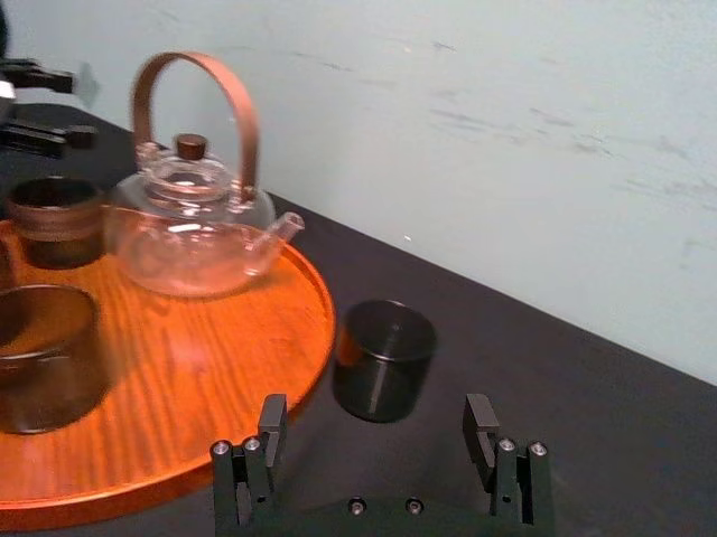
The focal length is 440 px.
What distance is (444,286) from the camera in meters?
0.480

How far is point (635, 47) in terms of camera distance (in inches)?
14.10

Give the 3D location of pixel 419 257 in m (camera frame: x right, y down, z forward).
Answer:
(0.070, -0.021, 0.528)

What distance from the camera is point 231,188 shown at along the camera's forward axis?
0.363 metres

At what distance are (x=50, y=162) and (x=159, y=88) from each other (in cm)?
19.5

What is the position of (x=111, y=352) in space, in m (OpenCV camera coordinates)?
(-0.179, 0.056, 0.315)

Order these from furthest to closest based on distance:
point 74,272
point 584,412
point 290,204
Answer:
point 290,204, point 74,272, point 584,412

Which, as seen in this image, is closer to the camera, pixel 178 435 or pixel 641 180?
pixel 178 435

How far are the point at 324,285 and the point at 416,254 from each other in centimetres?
15.9

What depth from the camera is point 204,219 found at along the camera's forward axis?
35.2 cm

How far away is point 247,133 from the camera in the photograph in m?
0.326

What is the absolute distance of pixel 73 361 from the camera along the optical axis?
0.786ft

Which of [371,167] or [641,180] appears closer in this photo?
[641,180]

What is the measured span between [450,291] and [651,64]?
0.865 ft

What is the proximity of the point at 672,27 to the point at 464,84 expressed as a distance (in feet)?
0.558

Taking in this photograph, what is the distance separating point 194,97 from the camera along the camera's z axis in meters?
0.640

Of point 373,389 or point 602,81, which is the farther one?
point 602,81

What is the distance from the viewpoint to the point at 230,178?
14.62 inches

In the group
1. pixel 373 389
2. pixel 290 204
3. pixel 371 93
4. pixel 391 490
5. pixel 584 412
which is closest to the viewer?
pixel 391 490

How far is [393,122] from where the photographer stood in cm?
49.1

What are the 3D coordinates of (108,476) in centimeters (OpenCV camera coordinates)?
(-13.7, 10.9, 23.8)

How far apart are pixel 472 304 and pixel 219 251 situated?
0.257 meters

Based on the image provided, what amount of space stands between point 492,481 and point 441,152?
0.386 meters
